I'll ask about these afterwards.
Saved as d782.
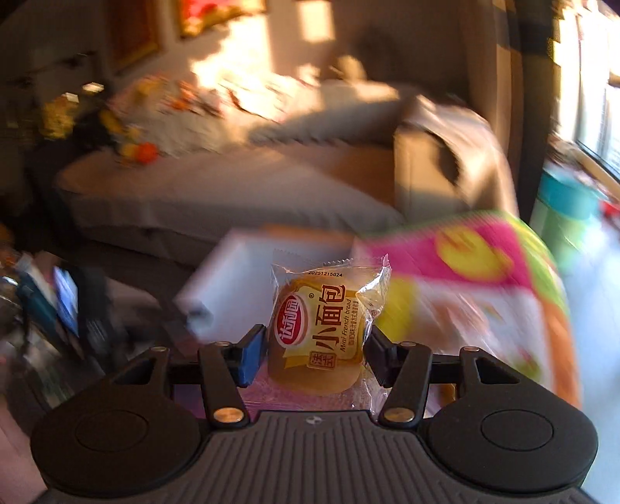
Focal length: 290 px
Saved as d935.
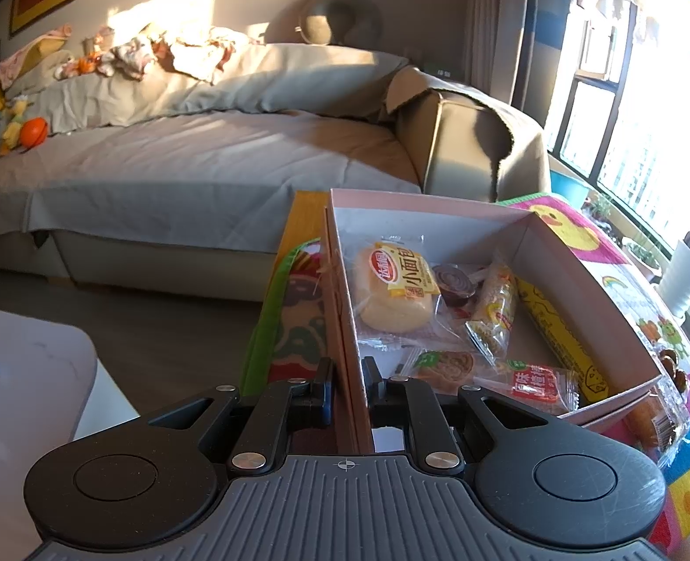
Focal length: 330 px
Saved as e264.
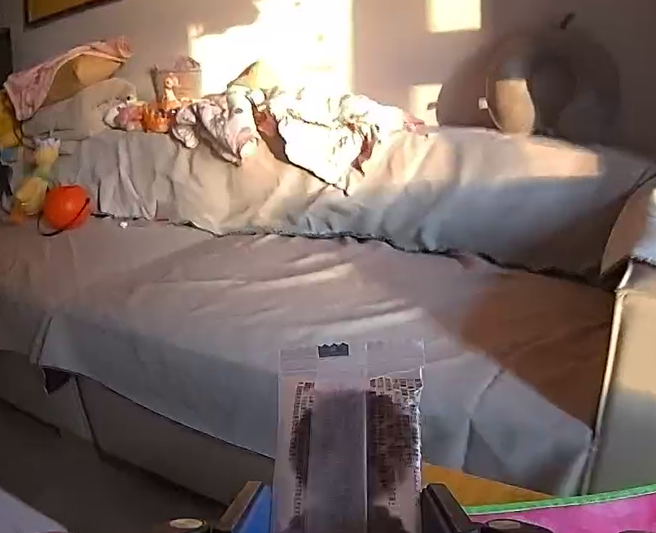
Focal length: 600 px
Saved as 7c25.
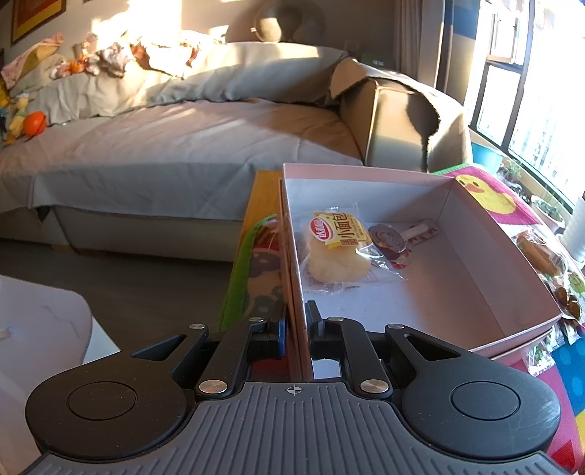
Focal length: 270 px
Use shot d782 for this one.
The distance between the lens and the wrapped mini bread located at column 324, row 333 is 121 millimeters.
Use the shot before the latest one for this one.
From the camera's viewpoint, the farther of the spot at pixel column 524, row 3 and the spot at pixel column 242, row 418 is the spot at pixel column 524, row 3.
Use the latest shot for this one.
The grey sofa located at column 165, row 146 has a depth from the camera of 658 millimeters.
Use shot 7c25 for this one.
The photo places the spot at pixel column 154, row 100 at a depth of 1032 millimeters.
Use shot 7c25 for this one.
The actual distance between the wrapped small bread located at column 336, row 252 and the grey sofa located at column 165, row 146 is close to 647 millimeters.
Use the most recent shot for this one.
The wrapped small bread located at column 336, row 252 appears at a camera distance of 210 millimeters.
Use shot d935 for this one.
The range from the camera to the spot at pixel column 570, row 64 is 2158 millimeters.
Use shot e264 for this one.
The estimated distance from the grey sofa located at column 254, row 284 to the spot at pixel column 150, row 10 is 1276 millimeters.
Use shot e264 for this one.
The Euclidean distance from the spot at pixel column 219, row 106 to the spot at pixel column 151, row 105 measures 347 millimeters.
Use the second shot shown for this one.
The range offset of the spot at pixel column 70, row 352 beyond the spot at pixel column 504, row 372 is 115 millimeters.
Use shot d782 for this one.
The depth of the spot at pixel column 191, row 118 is 1461 millimeters.
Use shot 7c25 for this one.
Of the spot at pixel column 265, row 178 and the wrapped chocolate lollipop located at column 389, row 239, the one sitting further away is the spot at pixel column 265, row 178.
